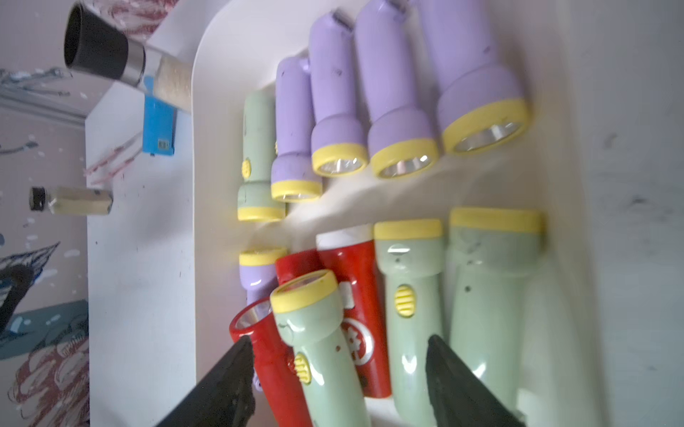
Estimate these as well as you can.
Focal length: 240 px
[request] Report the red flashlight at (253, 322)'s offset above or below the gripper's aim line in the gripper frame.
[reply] 7.5 cm down
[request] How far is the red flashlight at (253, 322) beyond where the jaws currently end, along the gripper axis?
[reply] 7.4 cm
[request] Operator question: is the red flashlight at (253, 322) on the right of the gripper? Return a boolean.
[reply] false
